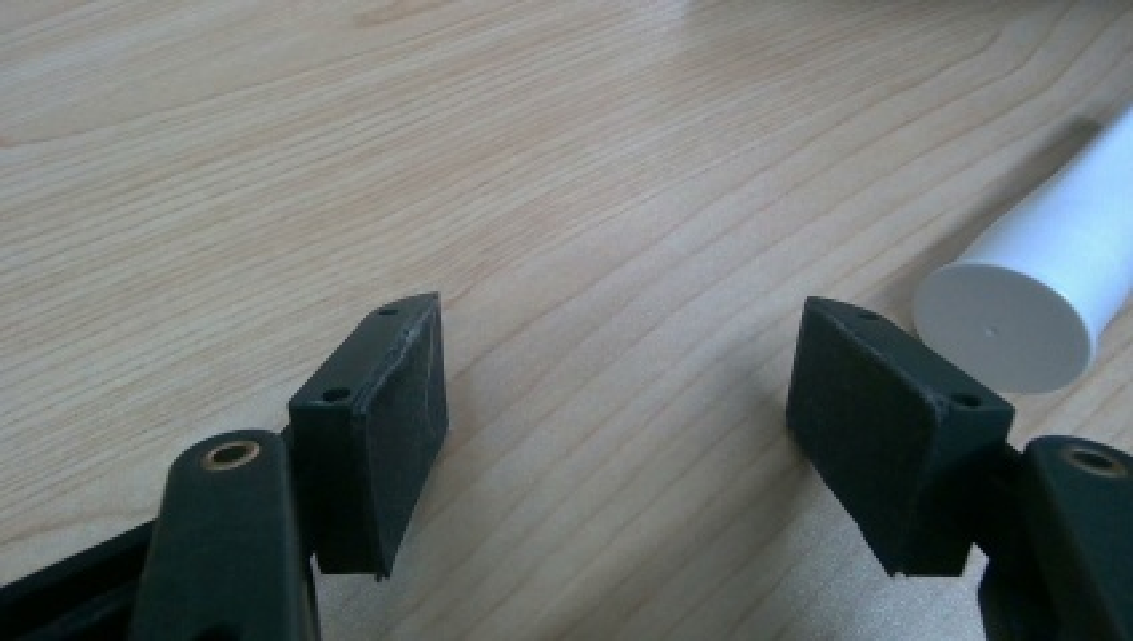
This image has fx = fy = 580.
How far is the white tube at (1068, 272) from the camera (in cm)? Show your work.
Real span ≈ 2.5 cm
Endpoints: (1014, 207), (1110, 322)
Span in the image = √((1110 - 1014)² + (322 - 207)²) = 150 px
Depth = focal length × real span / span in the image = 580 × 2.5 / 150 = 9.7 cm
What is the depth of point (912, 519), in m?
0.067
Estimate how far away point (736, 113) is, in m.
0.142
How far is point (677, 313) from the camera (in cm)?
11.6
